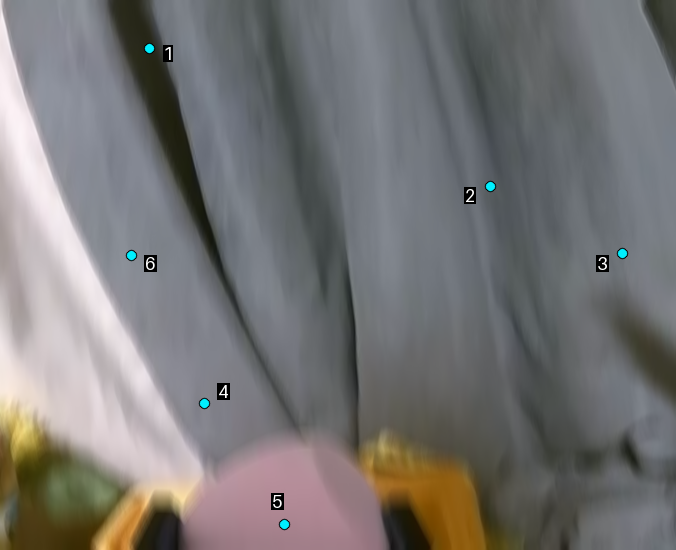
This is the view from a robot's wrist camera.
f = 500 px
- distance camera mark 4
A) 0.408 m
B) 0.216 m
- A)
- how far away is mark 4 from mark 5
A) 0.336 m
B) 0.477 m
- A)
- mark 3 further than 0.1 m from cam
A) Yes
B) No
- A)
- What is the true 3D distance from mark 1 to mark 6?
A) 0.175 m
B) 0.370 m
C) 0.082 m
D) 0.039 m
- A)
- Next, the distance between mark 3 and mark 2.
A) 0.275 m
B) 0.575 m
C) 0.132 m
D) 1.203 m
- C)
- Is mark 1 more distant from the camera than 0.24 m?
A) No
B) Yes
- B)
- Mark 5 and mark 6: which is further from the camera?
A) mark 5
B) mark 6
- B)
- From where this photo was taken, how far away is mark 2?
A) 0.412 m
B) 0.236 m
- A)
